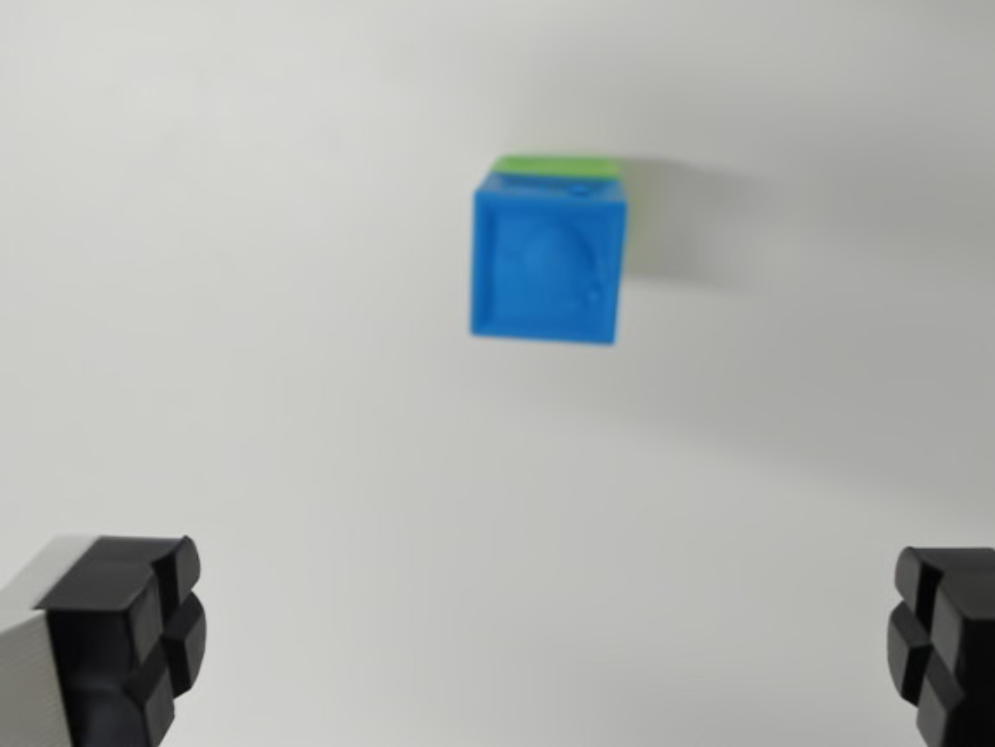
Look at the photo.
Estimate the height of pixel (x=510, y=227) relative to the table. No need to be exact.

It's 4 inches up.

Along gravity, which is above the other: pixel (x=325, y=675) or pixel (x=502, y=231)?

Pixel (x=502, y=231) is higher.

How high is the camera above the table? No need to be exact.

It's 16 inches up.

